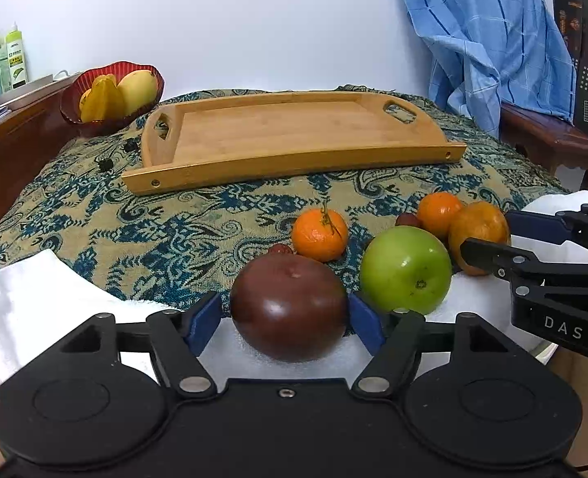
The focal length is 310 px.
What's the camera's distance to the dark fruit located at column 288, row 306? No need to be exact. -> ~13 centimeters
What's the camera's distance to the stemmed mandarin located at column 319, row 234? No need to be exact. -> ~20 centimeters
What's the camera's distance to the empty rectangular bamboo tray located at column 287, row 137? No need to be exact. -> ~35 centimeters
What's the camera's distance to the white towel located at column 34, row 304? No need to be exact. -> ~15 centimeters
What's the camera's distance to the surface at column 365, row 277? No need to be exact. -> ~17 centimeters
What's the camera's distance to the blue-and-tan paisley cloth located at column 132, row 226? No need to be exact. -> ~23 centimeters
